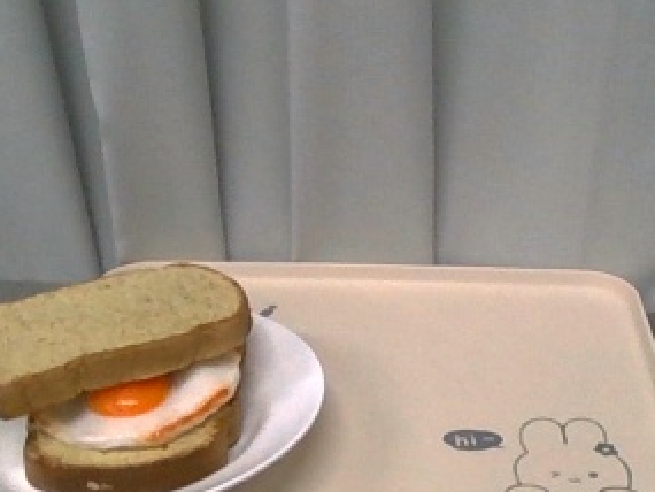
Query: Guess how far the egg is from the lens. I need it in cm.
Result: 46.5 cm
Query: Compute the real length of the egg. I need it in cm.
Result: 9.3 cm
